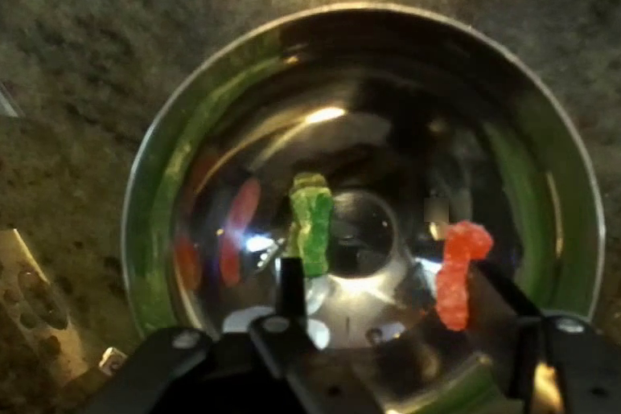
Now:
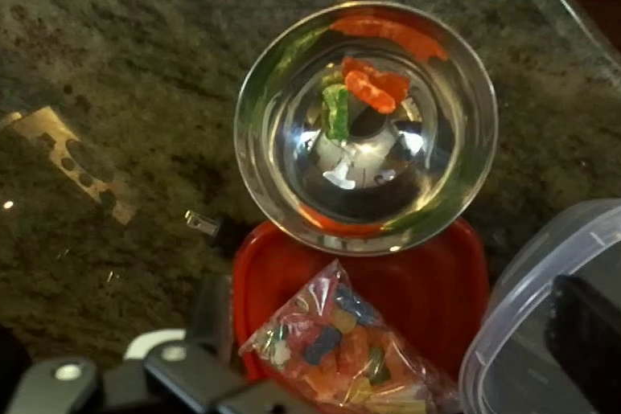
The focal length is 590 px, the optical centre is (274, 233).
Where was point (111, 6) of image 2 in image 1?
[62, 28]
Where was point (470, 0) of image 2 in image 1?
[598, 71]
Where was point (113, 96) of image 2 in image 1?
[38, 154]
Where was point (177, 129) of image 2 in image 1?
[121, 217]
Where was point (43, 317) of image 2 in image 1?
out of view
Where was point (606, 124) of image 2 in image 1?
out of view
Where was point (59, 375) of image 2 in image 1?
on the gripper
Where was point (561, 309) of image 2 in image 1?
on the gripper
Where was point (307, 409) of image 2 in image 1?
on the gripper
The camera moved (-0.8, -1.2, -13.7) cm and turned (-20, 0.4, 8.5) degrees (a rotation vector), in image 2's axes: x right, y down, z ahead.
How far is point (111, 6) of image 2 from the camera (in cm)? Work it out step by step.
In image 1: (62, 28)
Lens distortion: small
Corrected for the turn = (62, 28) rotated by (20, -0.4, -8.5) degrees = (-38, -202)
Parallax in y = -202 - 6 = -208 px
Pixels from centre = -202 - 233 = -435 px
Depth = (focal length × move down - pixels from centre × move ahead) / parallax = (590 × (-1.2) - (-435) × (-13.7)) / (-208) = (-708 - 5959.5) / (-208) = -6667.5 / (-208) = 32.1 cm
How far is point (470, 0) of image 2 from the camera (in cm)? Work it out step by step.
In image 1: (598, 71)
Lens distortion: small
Corrected for the turn = (598, 71) rotated by (20, -0.4, -8.5) degrees = (607, -244)
Parallax in y = -244 - 0 = -244 px
Pixels from centre = -244 - 233 = -477 px
Depth = (focal length × move down - pixels from centre × move ahead) / parallax = (590 × (-1.2) - (-477) × (-13.7)) / (-244) = (-708 - 6534.9) / (-244) = -7242.9 / (-244) = 29.7 cm
